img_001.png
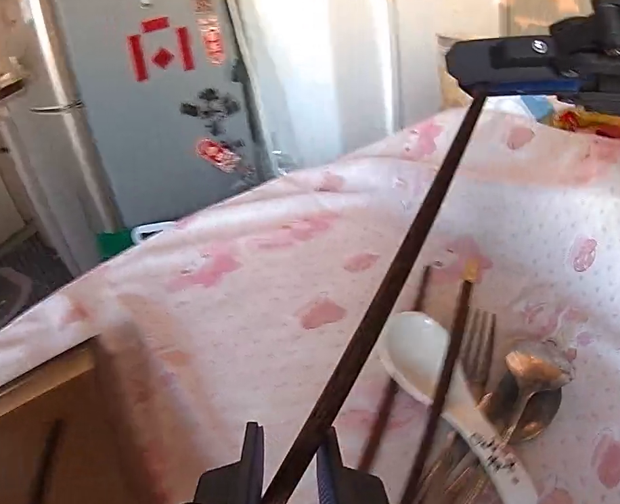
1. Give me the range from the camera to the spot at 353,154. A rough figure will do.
approx. 0.49 m
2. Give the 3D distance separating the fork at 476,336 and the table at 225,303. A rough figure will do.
approx. 0.18 m
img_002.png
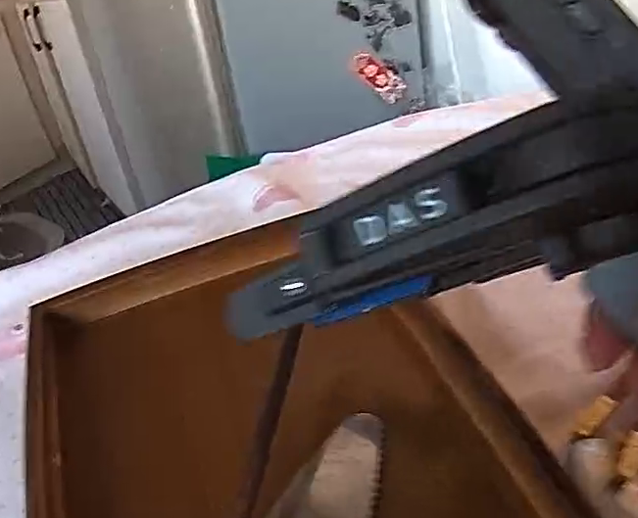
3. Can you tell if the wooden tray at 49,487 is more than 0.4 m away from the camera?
no
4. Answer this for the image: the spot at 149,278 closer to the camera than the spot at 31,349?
no
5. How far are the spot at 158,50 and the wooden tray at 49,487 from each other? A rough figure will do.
approx. 0.86 m
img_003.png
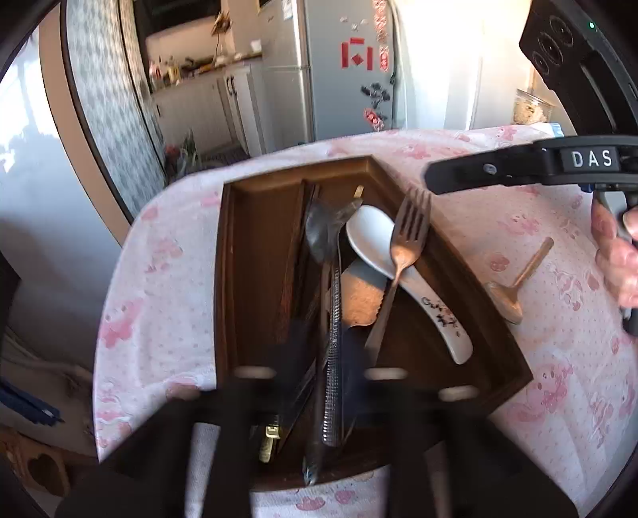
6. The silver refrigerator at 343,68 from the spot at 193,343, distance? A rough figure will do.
approx. 0.88 m
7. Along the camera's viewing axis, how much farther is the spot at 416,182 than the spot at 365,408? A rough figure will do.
approx. 0.21 m
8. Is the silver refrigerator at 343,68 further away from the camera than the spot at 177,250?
yes
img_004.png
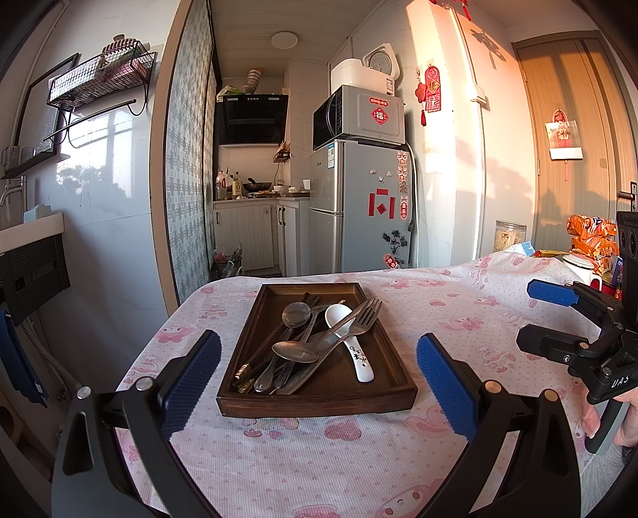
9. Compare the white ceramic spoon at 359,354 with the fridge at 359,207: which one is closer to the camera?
the white ceramic spoon
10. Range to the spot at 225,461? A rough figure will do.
approx. 0.13 m
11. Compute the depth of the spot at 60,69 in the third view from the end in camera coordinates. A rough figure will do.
approx. 1.41 m
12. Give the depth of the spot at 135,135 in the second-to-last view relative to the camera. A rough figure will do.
approx. 0.85 m
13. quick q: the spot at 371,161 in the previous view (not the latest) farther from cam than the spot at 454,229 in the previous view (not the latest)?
yes
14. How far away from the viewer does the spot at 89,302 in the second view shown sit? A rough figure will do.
approx. 0.29 m
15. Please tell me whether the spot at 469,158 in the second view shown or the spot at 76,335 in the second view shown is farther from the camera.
the spot at 76,335 in the second view shown
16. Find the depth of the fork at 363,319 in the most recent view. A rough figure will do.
approx. 0.31 m
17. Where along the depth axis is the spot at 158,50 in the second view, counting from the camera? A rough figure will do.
approx. 0.93 m
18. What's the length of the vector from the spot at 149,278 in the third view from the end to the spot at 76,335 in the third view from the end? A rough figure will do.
approx. 0.05 m
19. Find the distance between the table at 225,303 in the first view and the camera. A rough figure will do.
approx. 0.30 m
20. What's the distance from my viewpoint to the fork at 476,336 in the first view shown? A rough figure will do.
approx. 0.25 m
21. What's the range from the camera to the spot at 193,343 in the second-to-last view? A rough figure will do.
approx. 0.16 m
